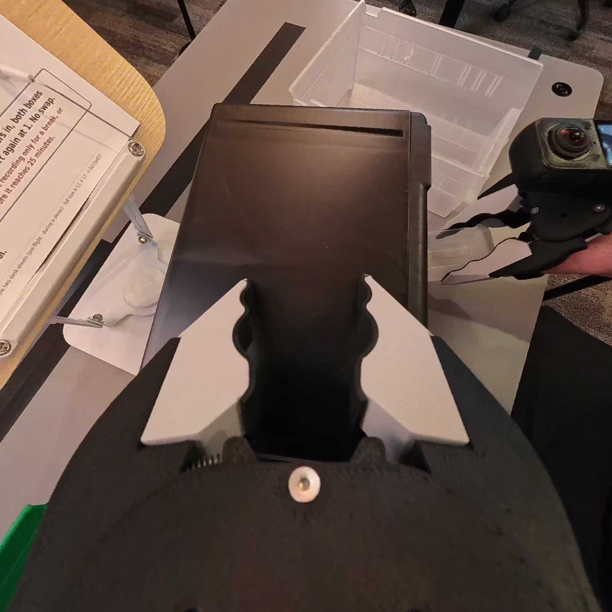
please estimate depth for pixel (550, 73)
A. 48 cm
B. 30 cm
A
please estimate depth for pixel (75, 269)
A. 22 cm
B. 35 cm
A
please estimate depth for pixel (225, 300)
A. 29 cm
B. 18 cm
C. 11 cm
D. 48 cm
C
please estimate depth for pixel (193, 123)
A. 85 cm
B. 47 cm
B
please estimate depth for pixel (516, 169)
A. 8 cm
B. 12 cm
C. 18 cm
C
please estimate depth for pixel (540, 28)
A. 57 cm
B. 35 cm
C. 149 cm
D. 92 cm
C
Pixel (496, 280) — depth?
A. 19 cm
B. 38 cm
B
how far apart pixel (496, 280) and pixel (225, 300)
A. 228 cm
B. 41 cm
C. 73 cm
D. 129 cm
B
